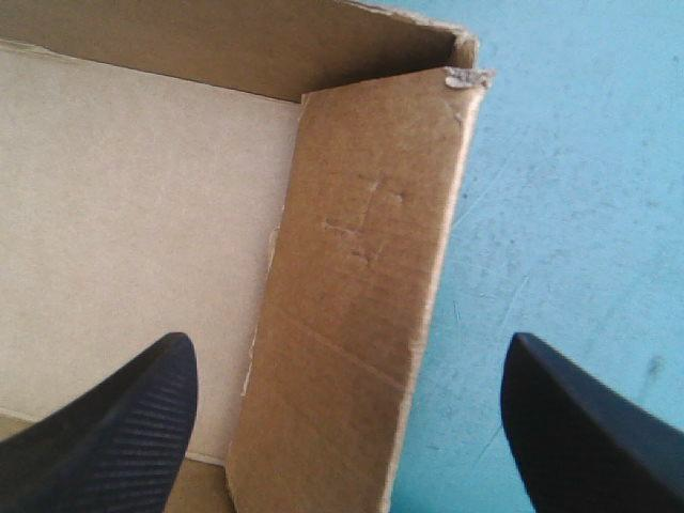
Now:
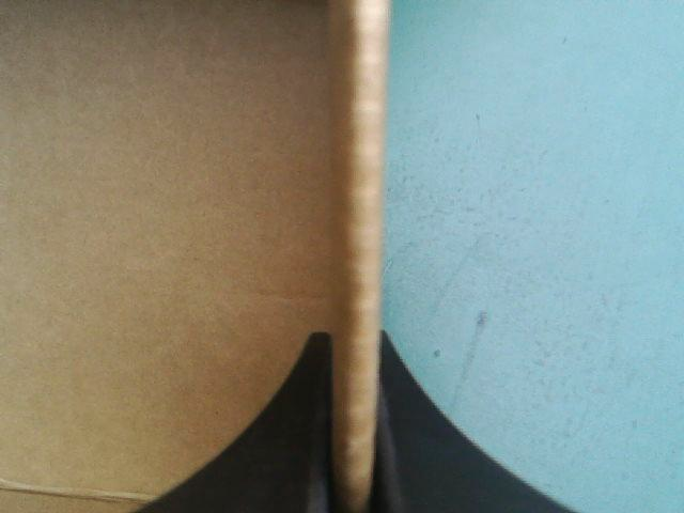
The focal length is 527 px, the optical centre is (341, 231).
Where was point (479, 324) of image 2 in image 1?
[650, 374]
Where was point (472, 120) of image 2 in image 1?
[671, 60]
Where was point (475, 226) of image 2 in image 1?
[660, 229]
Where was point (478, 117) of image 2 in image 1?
[680, 55]
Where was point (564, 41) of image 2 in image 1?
out of view
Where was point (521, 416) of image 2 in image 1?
out of view
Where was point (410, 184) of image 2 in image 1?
[567, 159]
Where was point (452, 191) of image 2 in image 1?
[630, 174]
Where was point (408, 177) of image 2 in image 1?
[564, 148]
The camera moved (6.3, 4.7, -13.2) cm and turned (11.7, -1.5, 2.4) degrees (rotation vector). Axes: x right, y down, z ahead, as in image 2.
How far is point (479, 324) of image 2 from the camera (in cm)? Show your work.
In image 1: (650, 374)
Lens distortion: small
With the camera's turn undone = (650, 374) rotated by (-11.7, 1.5, -2.4) degrees = (703, 487)
Disparity in x = 703 − 479 = 224 px
Pixels from centre = 703 − 341 = 362 px
Depth = (focal length × move right − pixels from centre × move ahead) / disparity = (527 × 6.3 − 362 × (-13.2)) / 224 = (3320.1 − (-4778.4)) / 224 = 8098.5 / 224 = 36.2 cm
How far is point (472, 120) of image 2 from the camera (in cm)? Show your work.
In image 1: (671, 60)
Lens distortion: small
With the camera's turn undone = (671, 60) rotated by (-11.7, 1.5, -2.4) degrees = (670, 158)
Disparity in x = 670 − 472 = 198 px
Pixels from centre = 670 − 341 = 329 px
Depth = (focal length × move right − pixels from centre × move ahead) / disparity = (527 × 6.3 − 329 × (-13.2)) / 198 = (3320.1 − (-4342.8)) / 198 = 7662.9 / 198 = 38.7 cm
